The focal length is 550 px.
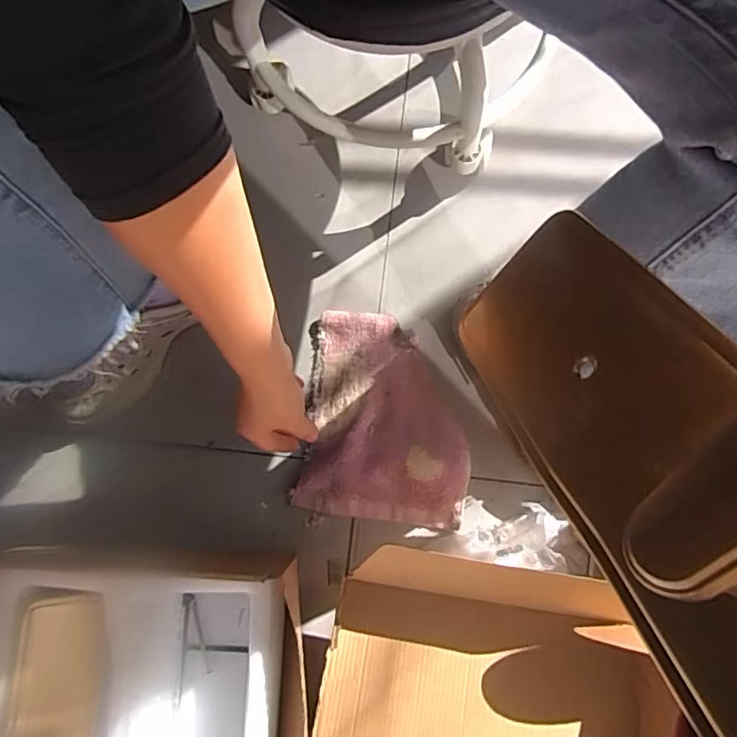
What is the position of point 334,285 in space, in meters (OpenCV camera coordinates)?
(-0.037, -0.093, 0.615)

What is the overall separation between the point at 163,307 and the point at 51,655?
34.6 cm

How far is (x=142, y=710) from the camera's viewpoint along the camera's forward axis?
0.50m

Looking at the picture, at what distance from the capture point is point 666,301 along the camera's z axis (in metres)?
0.18

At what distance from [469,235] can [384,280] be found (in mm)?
110

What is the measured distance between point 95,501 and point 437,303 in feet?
1.40

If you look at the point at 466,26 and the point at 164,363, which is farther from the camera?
the point at 164,363

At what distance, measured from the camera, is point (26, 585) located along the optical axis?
52.6 cm

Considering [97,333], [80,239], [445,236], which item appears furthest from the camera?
[445,236]

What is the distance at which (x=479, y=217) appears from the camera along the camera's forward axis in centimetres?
61.7

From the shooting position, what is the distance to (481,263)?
1.998ft

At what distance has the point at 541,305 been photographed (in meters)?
0.23

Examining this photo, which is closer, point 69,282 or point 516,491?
point 69,282

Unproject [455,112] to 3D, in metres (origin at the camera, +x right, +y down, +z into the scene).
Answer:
(0.108, -0.315, 0.666)

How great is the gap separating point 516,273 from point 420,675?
1.214ft

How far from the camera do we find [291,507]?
0.57 m

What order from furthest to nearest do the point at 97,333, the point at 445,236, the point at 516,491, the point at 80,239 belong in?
the point at 445,236
the point at 516,491
the point at 97,333
the point at 80,239

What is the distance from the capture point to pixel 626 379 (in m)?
0.19

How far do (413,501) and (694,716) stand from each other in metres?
0.41

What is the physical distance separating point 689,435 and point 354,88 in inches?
24.71

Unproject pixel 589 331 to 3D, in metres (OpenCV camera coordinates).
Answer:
(0.087, -0.015, 0.211)

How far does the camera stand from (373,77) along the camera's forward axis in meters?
0.66

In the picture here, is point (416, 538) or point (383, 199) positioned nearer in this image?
point (416, 538)
